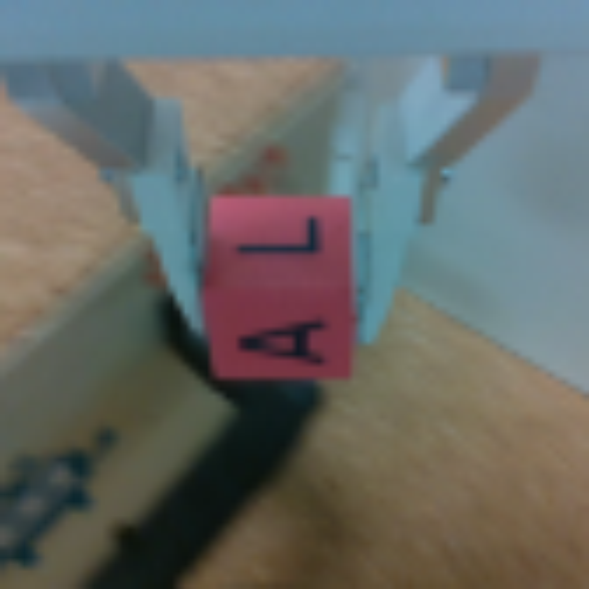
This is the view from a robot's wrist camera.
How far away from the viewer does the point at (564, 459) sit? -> around 18.1 in
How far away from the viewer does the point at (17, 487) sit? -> around 13.1 in
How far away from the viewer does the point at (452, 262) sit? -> around 18.3 in
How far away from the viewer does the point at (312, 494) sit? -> around 17.6 in
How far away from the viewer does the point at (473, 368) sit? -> around 19.3 in
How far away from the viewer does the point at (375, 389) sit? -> around 19.0 in
